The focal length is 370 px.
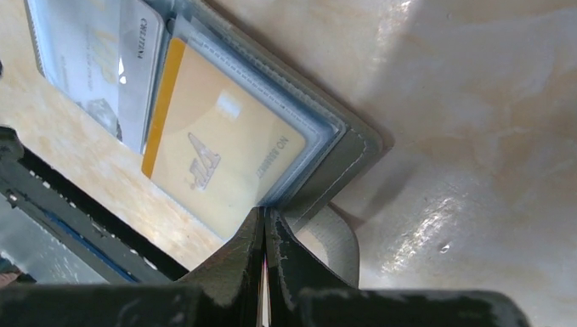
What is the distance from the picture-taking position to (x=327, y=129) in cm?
10.9

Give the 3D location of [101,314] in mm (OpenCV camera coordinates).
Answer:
(-16, 13, 31)

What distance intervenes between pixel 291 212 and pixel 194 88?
0.191 feet

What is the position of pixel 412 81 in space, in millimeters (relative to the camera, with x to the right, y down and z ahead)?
(32, -21, 96)

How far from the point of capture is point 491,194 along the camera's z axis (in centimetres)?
10.3

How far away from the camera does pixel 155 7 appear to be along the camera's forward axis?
11.6cm

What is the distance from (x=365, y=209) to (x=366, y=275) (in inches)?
1.52

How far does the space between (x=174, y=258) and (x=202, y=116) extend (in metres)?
0.167

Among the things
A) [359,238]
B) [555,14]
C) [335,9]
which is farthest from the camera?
[359,238]

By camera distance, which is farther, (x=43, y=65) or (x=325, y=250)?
(x=43, y=65)

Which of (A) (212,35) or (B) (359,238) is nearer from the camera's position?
(A) (212,35)

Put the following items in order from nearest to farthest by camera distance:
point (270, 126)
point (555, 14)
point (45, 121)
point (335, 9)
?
1. point (555, 14)
2. point (335, 9)
3. point (270, 126)
4. point (45, 121)

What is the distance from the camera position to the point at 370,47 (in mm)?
97

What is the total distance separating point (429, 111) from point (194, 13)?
76 mm

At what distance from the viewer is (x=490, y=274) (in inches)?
4.75

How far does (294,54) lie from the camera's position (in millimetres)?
110

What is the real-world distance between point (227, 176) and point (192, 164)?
17 millimetres

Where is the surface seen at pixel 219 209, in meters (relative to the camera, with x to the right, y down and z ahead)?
(-0.030, 0.020, 0.160)

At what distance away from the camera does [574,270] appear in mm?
104

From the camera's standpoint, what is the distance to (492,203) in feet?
0.345

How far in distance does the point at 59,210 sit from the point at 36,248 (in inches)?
9.00

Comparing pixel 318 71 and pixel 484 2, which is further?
pixel 318 71

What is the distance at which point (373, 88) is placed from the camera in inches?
4.06
